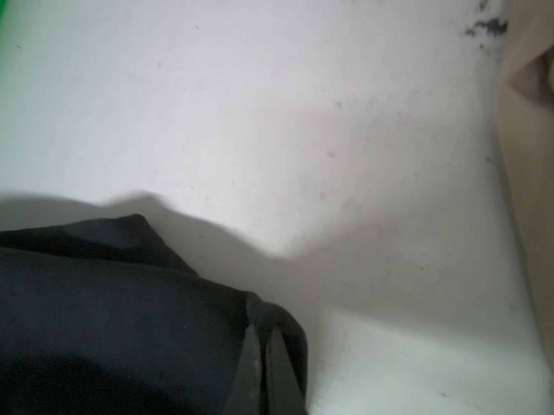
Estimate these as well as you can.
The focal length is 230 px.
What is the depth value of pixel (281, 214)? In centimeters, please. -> Close to 14.2 cm.
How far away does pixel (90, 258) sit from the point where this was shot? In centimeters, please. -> I'd say 14.4 cm.
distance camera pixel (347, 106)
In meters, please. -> That's 0.140 m.
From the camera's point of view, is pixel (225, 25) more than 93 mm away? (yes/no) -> Yes
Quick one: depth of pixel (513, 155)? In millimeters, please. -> That's 114 mm.
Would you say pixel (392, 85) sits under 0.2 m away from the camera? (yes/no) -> Yes
